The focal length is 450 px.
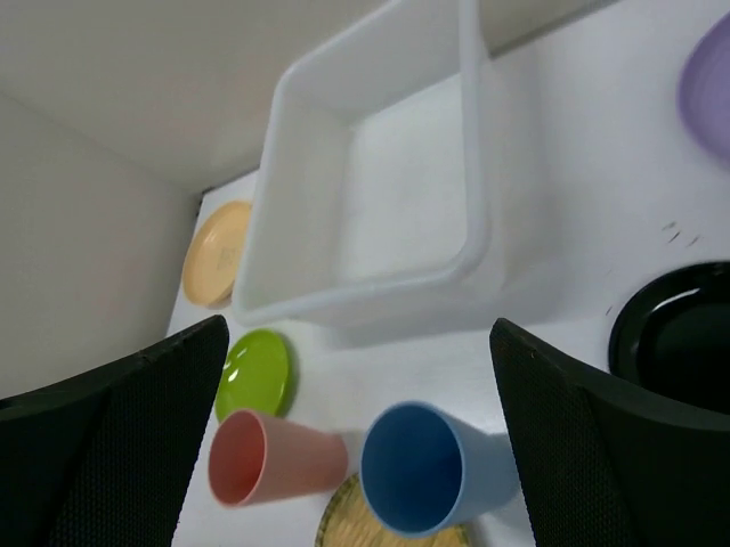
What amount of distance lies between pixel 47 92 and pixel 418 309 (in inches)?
28.53

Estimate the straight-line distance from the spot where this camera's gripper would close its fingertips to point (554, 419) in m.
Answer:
0.071

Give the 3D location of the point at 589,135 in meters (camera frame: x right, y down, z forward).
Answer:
(0.219, -0.138, 0.454)

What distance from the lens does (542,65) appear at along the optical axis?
524 millimetres

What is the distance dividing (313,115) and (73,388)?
0.628 metres

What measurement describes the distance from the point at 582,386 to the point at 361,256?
0.506 metres

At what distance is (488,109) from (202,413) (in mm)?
520

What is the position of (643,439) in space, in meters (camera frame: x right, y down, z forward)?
(0.039, 0.024, 0.064)

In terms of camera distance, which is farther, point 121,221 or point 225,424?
point 121,221

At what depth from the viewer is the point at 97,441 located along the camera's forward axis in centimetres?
8.1

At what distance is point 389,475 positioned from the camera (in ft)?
1.113

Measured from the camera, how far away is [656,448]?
6.1cm

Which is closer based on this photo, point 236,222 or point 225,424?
point 225,424

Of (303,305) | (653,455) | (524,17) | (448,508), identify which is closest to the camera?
(653,455)

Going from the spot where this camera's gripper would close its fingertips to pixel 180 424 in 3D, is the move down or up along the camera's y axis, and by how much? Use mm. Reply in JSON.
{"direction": "down", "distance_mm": 21}

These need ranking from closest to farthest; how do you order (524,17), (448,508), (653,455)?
(653,455) < (448,508) < (524,17)

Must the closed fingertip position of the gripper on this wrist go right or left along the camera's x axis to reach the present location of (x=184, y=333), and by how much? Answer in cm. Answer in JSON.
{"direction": "left", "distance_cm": 4.8}

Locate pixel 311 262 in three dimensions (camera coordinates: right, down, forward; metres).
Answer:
(-0.084, -0.010, 0.595)

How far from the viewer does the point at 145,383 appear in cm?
9.8

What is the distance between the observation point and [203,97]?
0.721 metres

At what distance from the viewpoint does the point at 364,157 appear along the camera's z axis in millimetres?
657

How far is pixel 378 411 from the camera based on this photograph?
0.488 metres

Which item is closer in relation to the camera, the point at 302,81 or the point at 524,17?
the point at 524,17

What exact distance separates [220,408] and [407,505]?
15.48 inches

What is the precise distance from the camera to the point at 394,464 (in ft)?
1.137

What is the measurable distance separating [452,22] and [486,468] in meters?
0.493

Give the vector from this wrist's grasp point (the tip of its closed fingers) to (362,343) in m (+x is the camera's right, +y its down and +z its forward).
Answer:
(-0.010, 0.069, 0.388)
